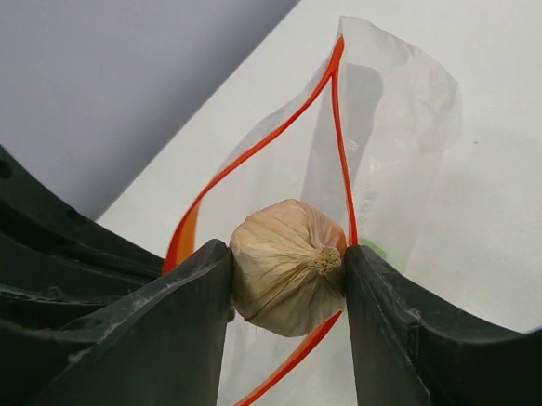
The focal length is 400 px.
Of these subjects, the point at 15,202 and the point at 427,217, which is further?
the point at 427,217

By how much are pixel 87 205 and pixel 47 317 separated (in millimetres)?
497

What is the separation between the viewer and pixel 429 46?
473 millimetres

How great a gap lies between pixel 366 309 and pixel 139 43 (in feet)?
1.756

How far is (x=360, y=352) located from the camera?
11.5cm

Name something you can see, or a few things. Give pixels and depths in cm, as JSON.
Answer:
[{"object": "pale garlic bulb", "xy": [276, 280], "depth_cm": 12.6}]

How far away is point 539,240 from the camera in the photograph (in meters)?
0.335

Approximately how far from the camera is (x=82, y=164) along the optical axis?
1.897ft

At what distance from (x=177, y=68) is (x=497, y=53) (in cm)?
42.2

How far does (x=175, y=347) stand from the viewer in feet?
0.259

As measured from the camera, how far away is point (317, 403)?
0.357m

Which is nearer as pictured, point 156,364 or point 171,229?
point 156,364

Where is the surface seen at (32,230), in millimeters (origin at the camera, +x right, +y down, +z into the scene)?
(-90, 11, 157)

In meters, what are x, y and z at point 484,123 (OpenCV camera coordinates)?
(0.223, -0.083, 0.402)

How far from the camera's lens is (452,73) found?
0.443 meters

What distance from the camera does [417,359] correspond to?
63mm

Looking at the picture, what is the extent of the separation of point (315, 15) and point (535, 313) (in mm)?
481

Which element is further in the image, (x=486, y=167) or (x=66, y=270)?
(x=486, y=167)
